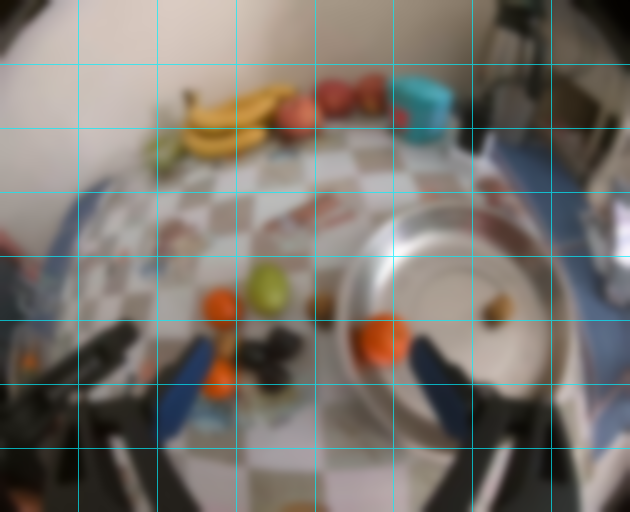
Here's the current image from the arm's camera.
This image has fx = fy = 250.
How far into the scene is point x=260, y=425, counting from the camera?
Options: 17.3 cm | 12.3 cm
17.3 cm
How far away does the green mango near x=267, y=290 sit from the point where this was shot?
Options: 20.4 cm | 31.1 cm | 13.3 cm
20.4 cm
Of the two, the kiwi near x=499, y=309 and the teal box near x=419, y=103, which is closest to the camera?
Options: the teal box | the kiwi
the kiwi
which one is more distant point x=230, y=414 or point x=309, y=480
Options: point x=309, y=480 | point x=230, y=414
point x=230, y=414
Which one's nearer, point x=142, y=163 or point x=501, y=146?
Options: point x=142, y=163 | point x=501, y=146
point x=501, y=146
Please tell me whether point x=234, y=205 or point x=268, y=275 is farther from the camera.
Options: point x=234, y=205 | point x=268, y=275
point x=234, y=205
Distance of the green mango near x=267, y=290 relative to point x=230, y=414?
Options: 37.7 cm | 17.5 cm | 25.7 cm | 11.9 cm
11.9 cm
